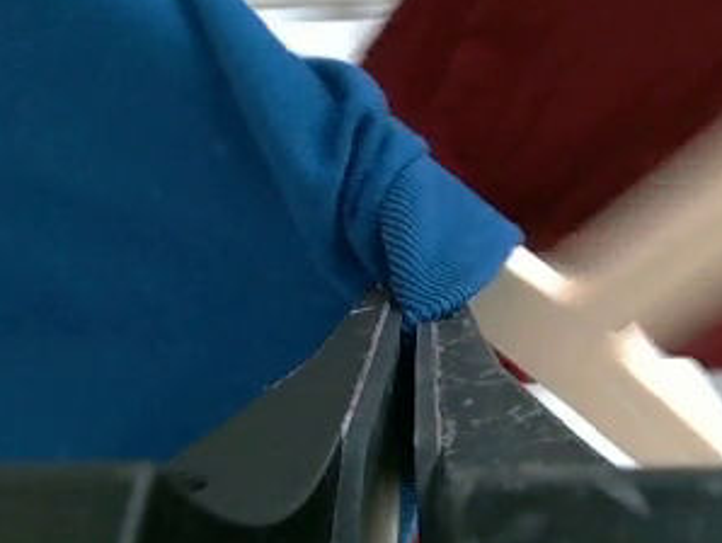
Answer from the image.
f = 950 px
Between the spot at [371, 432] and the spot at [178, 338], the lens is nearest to the spot at [371, 432].
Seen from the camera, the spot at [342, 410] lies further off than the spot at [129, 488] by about 5.7 cm.
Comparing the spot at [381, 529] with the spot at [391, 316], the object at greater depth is the spot at [391, 316].
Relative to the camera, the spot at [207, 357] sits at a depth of 17.5 cm.
